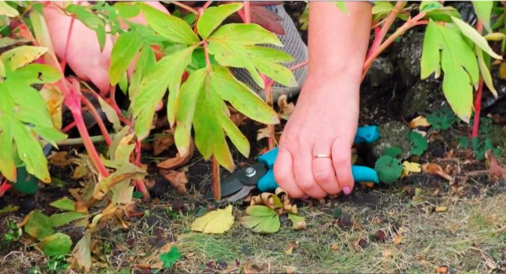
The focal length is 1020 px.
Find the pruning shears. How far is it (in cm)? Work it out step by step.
Location: (266, 173)
Edges: (207, 194), (378, 138)
Span in pixels = sqrt((378 - 207)^2 + (194 - 138)^2) = 180 px
True span ≈ 19.5 cm
Distance = focal length * true span / span in pixels = 1020 * 19.5 / 180 = 110.5 cm
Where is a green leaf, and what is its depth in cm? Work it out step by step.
Location: (451, 65)
Edges: (430, 19), (468, 121)
Span in pixels = sqrt((468 - 430)^2 + (121 - 19)^2) = 109 px
True span ≈ 10.6 cm
Distance = focal length * true span / span in pixels = 1020 * 10.6 / 109 = 99.2 cm
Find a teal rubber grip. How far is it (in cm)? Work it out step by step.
Location: (355, 170)
Edges: (258, 181), (378, 138)
Span in pixels = sqrt((378 - 258)^2 + (181 - 138)^2) = 127 px
True span ≈ 13.8 cm
Distance = focal length * true span / span in pixels = 1020 * 13.8 / 127 = 110.8 cm
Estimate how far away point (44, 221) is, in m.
1.069
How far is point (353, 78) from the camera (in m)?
1.118
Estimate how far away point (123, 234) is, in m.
1.050
